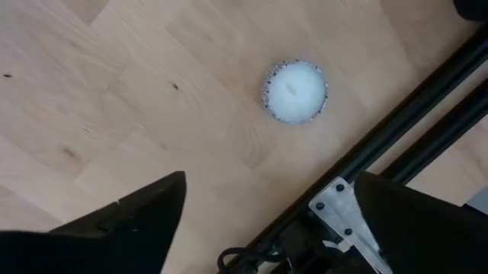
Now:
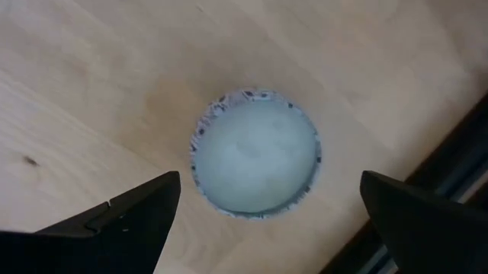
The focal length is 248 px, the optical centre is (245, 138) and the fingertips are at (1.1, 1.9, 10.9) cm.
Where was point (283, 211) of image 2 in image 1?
[306, 122]
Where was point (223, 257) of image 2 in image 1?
[267, 156]
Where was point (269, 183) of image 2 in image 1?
[301, 106]
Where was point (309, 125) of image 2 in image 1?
[323, 78]
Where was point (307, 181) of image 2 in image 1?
[319, 108]
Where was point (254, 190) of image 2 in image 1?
[293, 109]
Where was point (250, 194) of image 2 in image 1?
[291, 111]
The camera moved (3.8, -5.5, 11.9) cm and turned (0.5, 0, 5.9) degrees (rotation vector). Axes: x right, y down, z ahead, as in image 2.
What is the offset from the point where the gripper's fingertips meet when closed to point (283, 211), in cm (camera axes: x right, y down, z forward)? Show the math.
Match in image 1: (306, 122)
Lens distortion: small
Without the rotation = (306, 122) rotated by (-0.5, 0, -5.9) degrees = (304, 118)
Disparity in y = 118 - 211 = -93 px
Pixels from centre = 118 - 138 = -20 px
Depth = (focal length * move down - pixels from centre * move ahead) / disparity = (248 * (-5.5) - (-20) * 11.9) / (-93) = (-1364 - (-238)) / (-93) = -1126 / (-93) = 12.1 cm
Right of the camera = (x - centre x) * depth / focal length = (283 - 245) * 12.1 / 248 = 1.9 cm
Down from the camera = (y - centre y) * depth / focal length = (211 - 138) * 12.1 / 248 = 3.6 cm
Offset = (right, down, depth) - fingertips = (1.9, 3.6, 12.1) - (1.1, 1.9, 10.9) = (0.8, 1.7, 1.2) cm
Between the fingers? no
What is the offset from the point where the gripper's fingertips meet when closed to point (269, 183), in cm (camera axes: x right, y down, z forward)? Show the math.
Match in image 1: (301, 106)
Lens distortion: small
Without the rotation = (301, 106) rotated by (-0.5, 0, -5.9) degrees = (297, 103)
Disparity in y = 103 - 183 = -80 px
Pixels from centre = 103 - 138 = -35 px
Depth = (focal length * move down - pixels from centre * move ahead) / disparity = (248 * (-5.5) - (-35) * 11.9) / (-80) = (-1364 - (-416.5)) / (-80) = -947.5 / (-80) = 11.8 cm
Right of the camera = (x - centre x) * depth / focal length = (269 - 245) * 11.8 / 248 = 1.1 cm
Down from the camera = (y - centre y) * depth / focal length = (183 - 138) * 11.8 / 248 = 2.1 cm
Offset = (right, down, depth) - fingertips = (1.1, 2.1, 11.8) - (1.1, 1.9, 10.9) = (0.0, 0.2, 0.9) cm
Between the fingers? maybe
